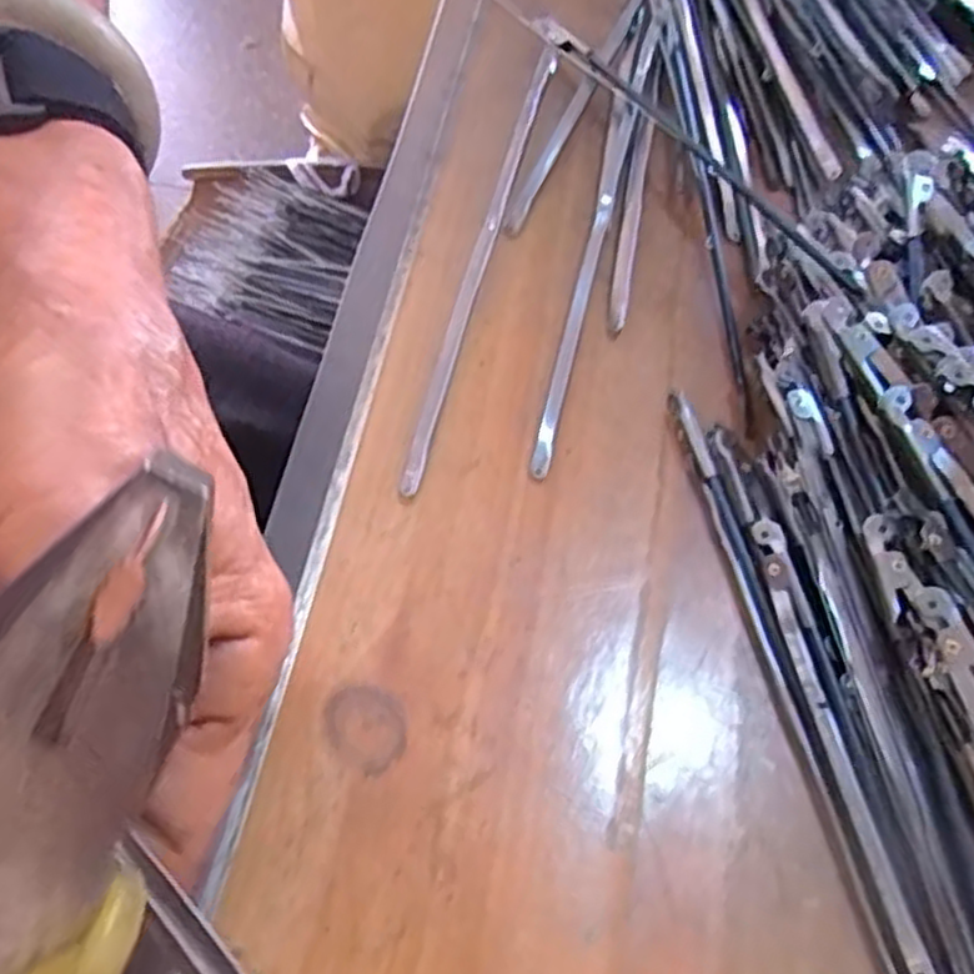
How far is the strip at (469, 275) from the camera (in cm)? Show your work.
Endpoints: (549, 51), (403, 499)
Physical span ≈ 14.3 cm
Span in pixels = √((549 - 403)² + (499 - 51)²) = 471 px
Focal length ≈ 910 px
Depth = focal length · physical span / span in pixels = 910 · 14.3 / 471 = 27.6 cm
